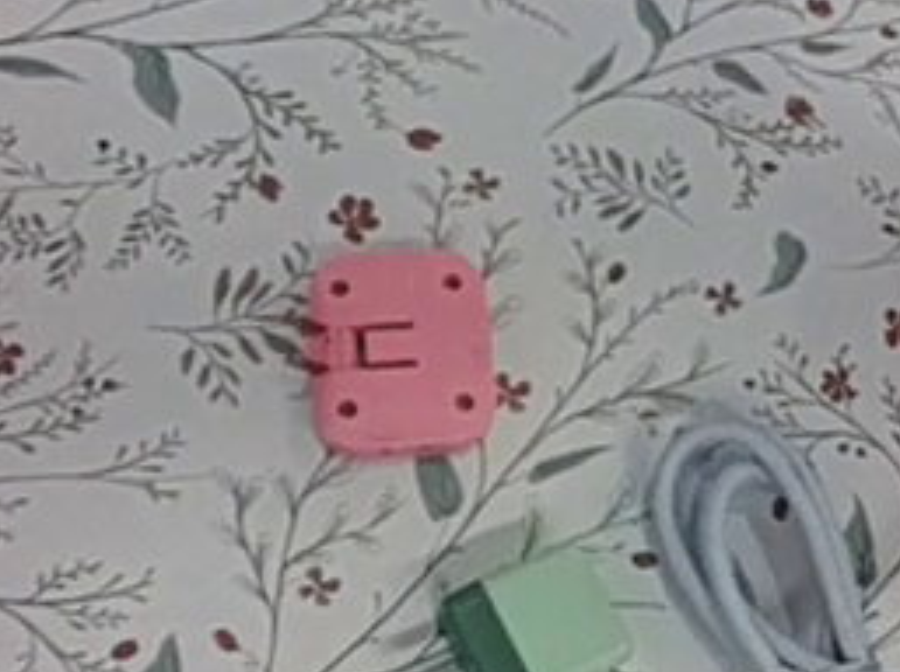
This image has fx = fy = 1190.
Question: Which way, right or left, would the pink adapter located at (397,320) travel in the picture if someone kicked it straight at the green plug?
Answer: right

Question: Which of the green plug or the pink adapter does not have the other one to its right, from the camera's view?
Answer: the green plug

